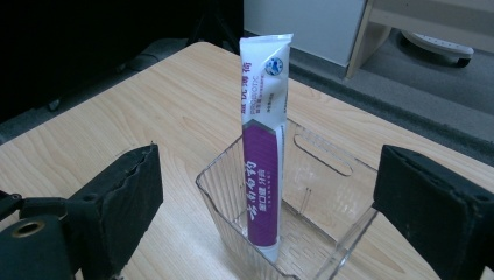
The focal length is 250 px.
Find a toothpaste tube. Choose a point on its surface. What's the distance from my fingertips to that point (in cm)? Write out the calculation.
Where the fingertips would meet: pixel (266, 159), depth ≈ 11.2 cm
Toothpaste tube: pixel (265, 49), depth ≈ 17.8 cm
Ahead = object depth - fingertip depth = 17.8 - 11.2 = 6.6 cm
Right of the fingertips ≈ 0.5 cm
Down from the fingertips ≈ -7.2 cm
Total distance = √(ahead² + right² + down²) = √(6.6² + 0.5² + (-7.2)²) = 9.8 cm
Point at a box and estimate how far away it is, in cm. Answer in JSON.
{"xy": [327, 212], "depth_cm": 23.7}
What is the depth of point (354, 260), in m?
0.243
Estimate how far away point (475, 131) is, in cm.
109.7
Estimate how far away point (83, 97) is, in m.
1.365
